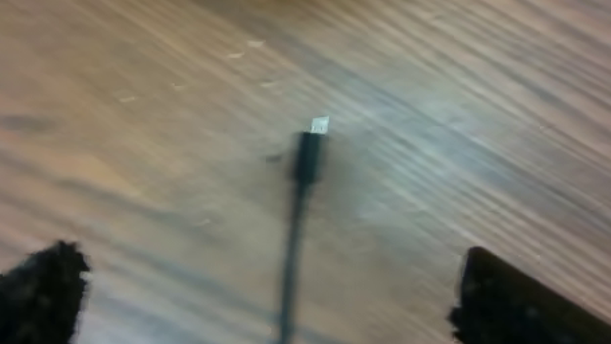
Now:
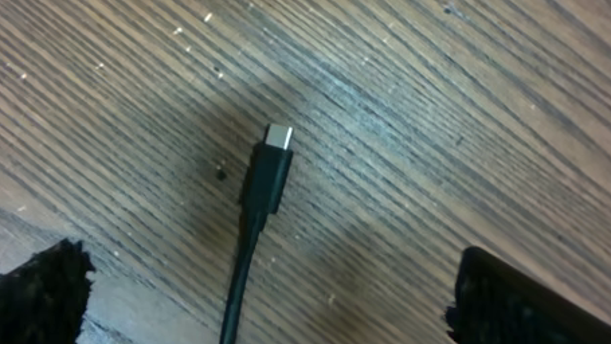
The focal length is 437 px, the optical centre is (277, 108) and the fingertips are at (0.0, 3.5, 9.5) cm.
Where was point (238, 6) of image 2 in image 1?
[275, 33]
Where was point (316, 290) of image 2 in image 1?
[355, 243]
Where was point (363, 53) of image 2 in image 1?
[374, 57]
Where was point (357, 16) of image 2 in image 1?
[367, 31]
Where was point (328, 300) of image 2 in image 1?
[365, 250]
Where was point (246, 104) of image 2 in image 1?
[287, 104]
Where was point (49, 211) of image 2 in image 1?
[149, 195]
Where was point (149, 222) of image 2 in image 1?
[222, 199]
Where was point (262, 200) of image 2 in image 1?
[307, 175]
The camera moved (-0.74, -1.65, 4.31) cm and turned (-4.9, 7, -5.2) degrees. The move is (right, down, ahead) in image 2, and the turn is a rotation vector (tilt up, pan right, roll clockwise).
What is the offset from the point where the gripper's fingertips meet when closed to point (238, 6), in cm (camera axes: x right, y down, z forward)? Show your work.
Match in image 1: (275, 33)
Lens distortion: small
Without the rotation = (275, 33) rotated by (4.9, -7, 5.2) degrees = (230, -9)
Shift in y = -9 − 6 = -15 px
Pixels from centre = -9 − 108 = -117 px
Depth = (focal length × move down − pixels from centre × move ahead) / shift = (437 × (-1.65) − (-117) × 4.31) / (-15) = (-721.05 − (-504.27)) / (-15) = -216.78 / (-15) = 14.5 cm
Right of the camera = (x − centre x) × depth / focal length = (238 − 277) × 14.5 / 437 = -1.3 cm
Down from the camera = (y − centre y) × depth / focal length = (6 − 108) × 14.5 / 437 = -3.4 cm
Offset = (right, down, depth) − fingertips = (-1.3, -3.4, 14.5) − (0.0, 3.5, 9.5) = (-1.3, -6.9, 5.0) cm
Is that point where the fingertips would close? no
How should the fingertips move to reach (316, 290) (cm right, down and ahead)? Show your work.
Match in image 1: (355, 243)
Lens distortion: small
Without the rotation = (355, 243) rotated by (4.9, -7, 5.2) degrees = (289, 205)
Shift in y = 205 − 290 = -85 px
Pixels from centre = 205 − 108 = 97 px
Depth = (focal length × move down − pixels from centre × move ahead) / shift = (437 × (-1.65) − 97 × 4.31) / (-85) = (-721.05 − 418.07) / (-85) = -1139.12 / (-85) = 13.4 cm
Right of the camera = (x − centre x) × depth / focal length = (316 − 277) × 13.4 / 437 = 1.2 cm
Down from the camera = (y − centre y) × depth / focal length = (290 − 108) × 13.4 / 437 = 5.6 cm
Offset = (right, down, depth) − fingertips = (1.2, 5.6, 13.4) − (0.0, 3.5, 9.5) = (1.2, 2.1, 3.9) cm
Is that point where the fingertips would close? no
